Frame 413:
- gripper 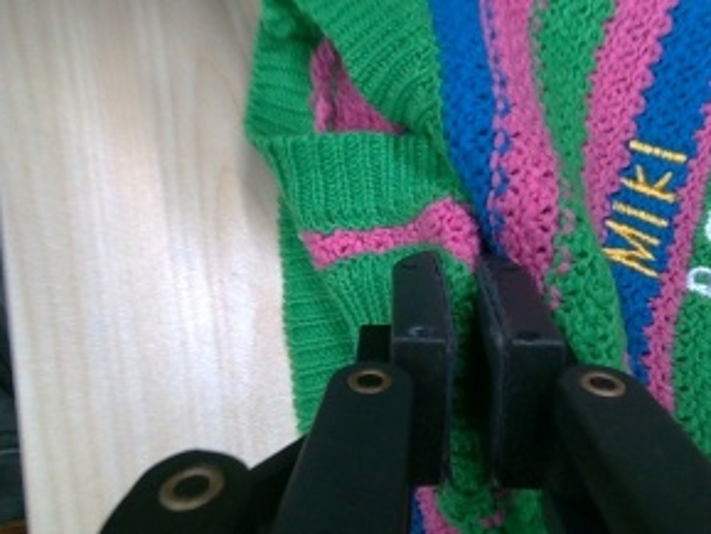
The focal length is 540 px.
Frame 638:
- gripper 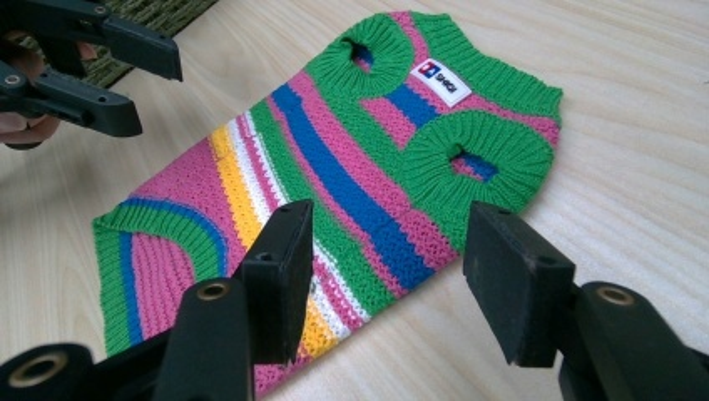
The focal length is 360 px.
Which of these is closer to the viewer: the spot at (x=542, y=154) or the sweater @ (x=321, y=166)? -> spot at (x=542, y=154)
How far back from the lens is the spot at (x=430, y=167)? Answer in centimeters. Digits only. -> 17.2
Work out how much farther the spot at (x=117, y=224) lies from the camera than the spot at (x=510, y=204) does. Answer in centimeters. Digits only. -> 7.5
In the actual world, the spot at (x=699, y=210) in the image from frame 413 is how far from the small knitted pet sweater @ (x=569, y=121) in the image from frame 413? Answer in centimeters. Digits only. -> 2.9
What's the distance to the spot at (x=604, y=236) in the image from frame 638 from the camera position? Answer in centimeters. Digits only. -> 14.2
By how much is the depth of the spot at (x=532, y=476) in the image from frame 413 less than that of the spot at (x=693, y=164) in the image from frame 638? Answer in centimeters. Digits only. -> 6.7
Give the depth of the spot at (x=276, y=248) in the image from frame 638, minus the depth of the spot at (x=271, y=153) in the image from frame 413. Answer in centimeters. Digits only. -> -4.0
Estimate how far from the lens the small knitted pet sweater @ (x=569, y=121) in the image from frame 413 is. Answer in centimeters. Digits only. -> 9.4
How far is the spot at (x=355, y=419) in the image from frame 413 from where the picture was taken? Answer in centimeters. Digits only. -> 6.3
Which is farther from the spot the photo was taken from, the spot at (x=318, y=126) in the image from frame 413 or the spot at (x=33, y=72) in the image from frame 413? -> spot at (x=33, y=72) in the image from frame 413
